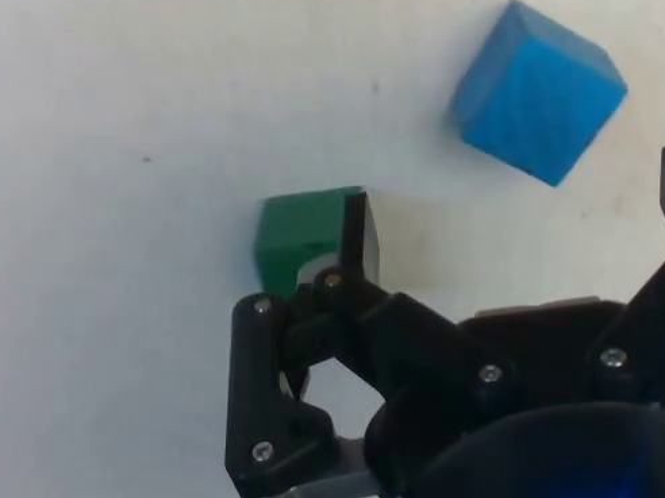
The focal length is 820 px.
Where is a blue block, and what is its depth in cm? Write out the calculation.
Pixel: (541, 88)
Edge pixels: (499, 159), (576, 35)
Size in the image = √((576 - 499)² + (159 - 35)²) = 146 px
True size ≈ 6.1 cm
Depth = focal length · true size / size in the image = 820 · 6.1 / 146 = 34.3 cm
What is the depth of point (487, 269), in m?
0.429
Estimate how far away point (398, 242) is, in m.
0.419
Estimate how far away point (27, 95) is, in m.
0.372
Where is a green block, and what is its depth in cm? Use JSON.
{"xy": [315, 230], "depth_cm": 37.1}
